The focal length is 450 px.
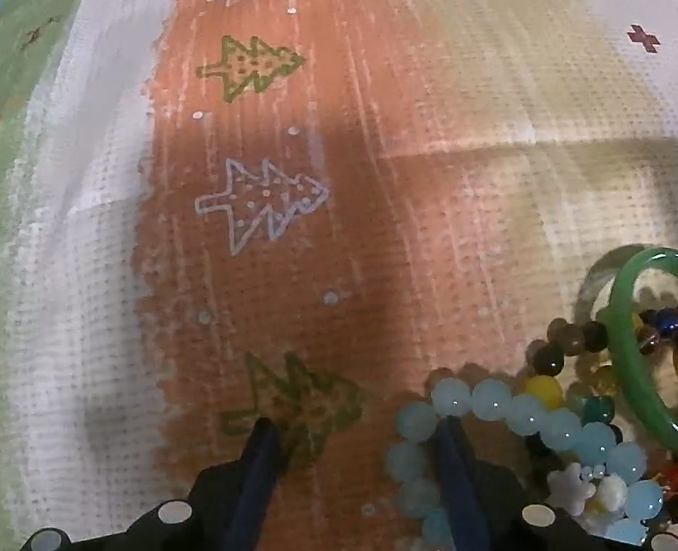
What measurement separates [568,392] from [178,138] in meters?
0.157

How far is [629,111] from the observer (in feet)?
0.487

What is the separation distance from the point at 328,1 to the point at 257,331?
154mm

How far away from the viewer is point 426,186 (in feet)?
0.461

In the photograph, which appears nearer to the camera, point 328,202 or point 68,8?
point 328,202

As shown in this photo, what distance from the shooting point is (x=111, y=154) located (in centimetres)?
15.3

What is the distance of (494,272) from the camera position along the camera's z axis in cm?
12.9

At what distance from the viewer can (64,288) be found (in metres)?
0.135

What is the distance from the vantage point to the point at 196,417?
0.116 metres

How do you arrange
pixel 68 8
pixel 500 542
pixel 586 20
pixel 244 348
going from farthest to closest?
1. pixel 68 8
2. pixel 586 20
3. pixel 244 348
4. pixel 500 542

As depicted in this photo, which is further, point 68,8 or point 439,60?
point 68,8

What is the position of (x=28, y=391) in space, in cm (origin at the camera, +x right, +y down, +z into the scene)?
(-10.8, 3.7, 12.3)

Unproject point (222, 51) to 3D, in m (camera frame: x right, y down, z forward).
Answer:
(-0.050, -0.097, 0.169)

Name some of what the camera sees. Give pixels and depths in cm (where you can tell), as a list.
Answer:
- striped cloth (276, 170): 14.5 cm
- light blue bead bracelet (530, 418)
- green bangle (660, 344)
- multicoloured bead strand (566, 351)

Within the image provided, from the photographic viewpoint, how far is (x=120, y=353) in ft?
0.409

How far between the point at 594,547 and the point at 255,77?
7.13 inches

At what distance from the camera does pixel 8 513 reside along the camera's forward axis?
108 millimetres
